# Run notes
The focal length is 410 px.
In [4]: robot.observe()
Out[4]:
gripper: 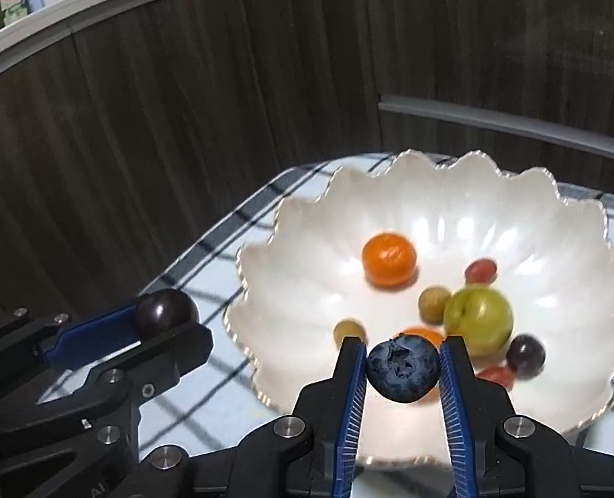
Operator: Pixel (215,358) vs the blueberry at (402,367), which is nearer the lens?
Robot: The blueberry at (402,367)
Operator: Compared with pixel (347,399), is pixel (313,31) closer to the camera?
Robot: Nope
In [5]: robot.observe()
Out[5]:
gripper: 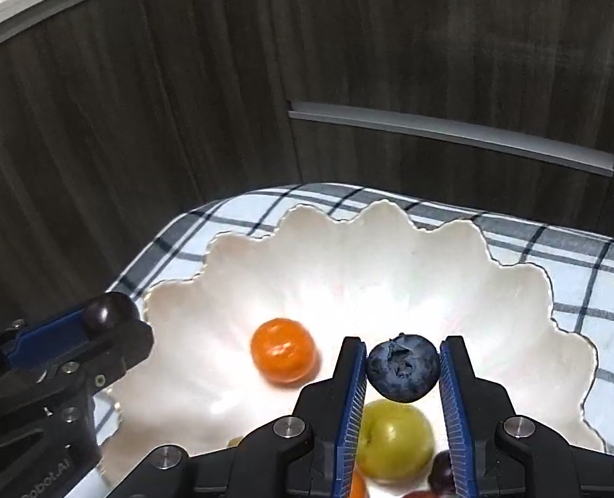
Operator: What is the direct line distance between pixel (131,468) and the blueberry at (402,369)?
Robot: Approx. 7.3 inches
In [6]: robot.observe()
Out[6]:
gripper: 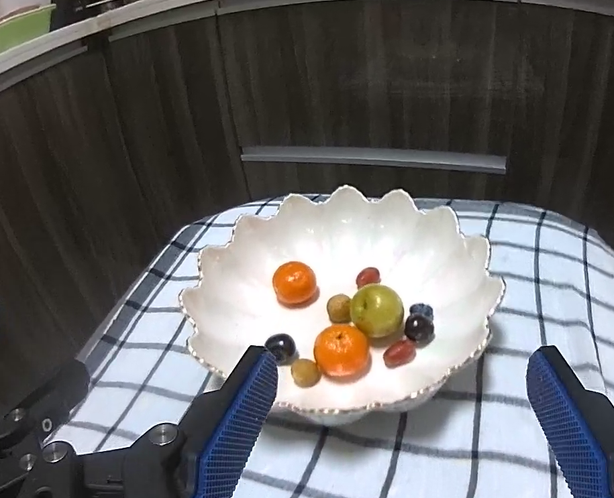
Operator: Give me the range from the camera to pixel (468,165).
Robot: Approx. 29.9 inches
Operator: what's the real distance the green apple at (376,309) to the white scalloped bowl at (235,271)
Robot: Approx. 6.3 inches
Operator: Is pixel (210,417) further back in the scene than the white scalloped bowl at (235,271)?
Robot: Nope
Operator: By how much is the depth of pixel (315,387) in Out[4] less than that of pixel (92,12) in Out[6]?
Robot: 42.3 inches
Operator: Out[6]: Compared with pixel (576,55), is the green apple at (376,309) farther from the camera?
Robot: Nope
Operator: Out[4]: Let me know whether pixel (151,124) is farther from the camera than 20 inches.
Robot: Yep
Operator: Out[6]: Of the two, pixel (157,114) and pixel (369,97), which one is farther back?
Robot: Pixel (157,114)
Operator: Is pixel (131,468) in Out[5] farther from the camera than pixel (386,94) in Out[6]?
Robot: Nope
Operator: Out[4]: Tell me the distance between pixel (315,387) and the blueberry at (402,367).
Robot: Approx. 1.1 inches
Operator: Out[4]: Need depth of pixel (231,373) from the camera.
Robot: Approx. 12.2 inches
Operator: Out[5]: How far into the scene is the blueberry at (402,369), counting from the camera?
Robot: Approx. 4.3 inches
